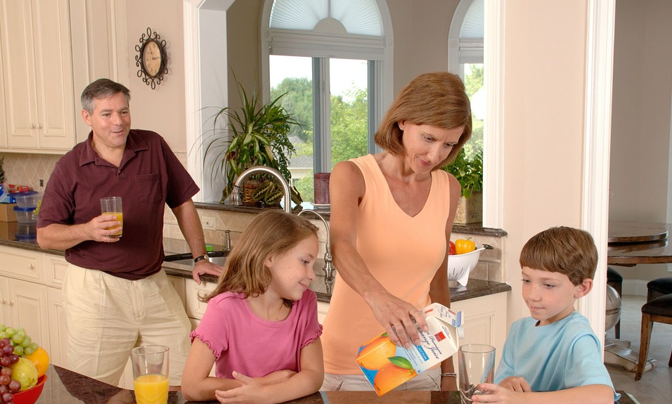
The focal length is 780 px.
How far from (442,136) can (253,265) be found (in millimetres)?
522

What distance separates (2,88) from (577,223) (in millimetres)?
3804

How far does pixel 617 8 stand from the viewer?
259 inches

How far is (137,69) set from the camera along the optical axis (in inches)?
182

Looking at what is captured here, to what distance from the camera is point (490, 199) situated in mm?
3032

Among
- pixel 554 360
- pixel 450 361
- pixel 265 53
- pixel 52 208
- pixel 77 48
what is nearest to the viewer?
pixel 554 360

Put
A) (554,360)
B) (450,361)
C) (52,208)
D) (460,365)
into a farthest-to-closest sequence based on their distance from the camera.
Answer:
(52,208)
(450,361)
(554,360)
(460,365)

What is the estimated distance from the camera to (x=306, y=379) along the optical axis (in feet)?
5.39

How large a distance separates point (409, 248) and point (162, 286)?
1474 mm

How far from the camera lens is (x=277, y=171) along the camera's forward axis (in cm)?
353

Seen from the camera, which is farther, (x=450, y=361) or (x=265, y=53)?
(x=265, y=53)

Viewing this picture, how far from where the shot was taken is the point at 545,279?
5.45 ft

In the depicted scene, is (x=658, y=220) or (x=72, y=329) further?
(x=658, y=220)

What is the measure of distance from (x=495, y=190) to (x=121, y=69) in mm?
2692

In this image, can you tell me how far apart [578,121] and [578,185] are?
23 centimetres

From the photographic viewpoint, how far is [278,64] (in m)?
6.52

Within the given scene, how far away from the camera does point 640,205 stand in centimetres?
673

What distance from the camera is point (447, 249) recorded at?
2.02 m

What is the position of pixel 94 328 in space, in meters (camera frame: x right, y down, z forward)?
(-0.91, 0.48, 2.94)

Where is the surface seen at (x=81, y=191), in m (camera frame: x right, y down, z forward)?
(-0.94, -0.04, 2.89)

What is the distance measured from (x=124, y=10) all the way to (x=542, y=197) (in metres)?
2.98

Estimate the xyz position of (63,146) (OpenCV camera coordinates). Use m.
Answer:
(-1.63, -0.33, 4.68)

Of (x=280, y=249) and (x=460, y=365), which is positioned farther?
(x=280, y=249)
